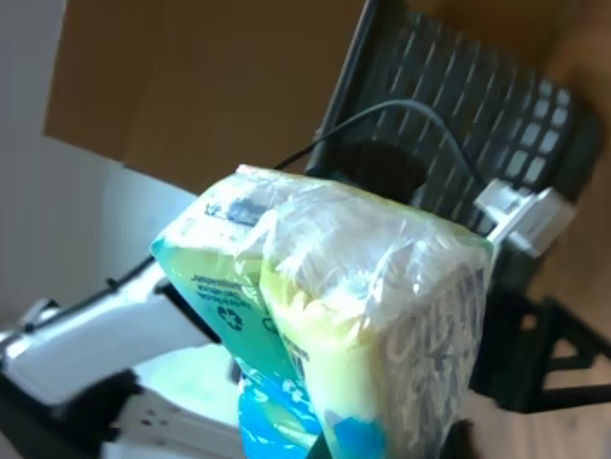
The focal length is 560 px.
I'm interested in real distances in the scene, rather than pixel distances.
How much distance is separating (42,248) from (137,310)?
306.9 centimetres

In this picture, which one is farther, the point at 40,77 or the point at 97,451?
the point at 40,77

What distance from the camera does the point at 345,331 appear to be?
64mm

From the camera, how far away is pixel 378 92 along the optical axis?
1.853 feet

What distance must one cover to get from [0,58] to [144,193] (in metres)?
0.858

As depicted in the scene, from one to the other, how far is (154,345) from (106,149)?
2.259ft

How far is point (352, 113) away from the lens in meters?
0.574

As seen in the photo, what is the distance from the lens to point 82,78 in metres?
0.966

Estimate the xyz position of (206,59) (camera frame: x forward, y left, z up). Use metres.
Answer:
(0.919, 0.151, 0.267)

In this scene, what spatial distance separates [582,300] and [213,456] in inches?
13.84

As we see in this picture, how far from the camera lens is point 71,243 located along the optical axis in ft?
10.309

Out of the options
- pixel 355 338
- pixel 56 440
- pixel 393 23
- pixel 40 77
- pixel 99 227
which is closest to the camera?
pixel 355 338

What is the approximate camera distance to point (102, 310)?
0.391 metres

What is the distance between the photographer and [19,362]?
17.04 inches

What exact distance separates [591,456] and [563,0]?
0.673 m

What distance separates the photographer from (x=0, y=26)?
2.770 m

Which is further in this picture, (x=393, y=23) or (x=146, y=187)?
(x=146, y=187)

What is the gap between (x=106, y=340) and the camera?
15.71 inches

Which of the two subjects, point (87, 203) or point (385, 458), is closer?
point (385, 458)

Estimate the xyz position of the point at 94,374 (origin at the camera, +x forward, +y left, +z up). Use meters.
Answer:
(0.422, 0.147, -0.103)

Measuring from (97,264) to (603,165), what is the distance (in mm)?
2992

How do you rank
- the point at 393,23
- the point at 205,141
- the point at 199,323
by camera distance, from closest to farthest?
the point at 199,323 → the point at 393,23 → the point at 205,141

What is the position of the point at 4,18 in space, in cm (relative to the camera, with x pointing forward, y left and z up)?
(275.5, 133.1, 94.7)
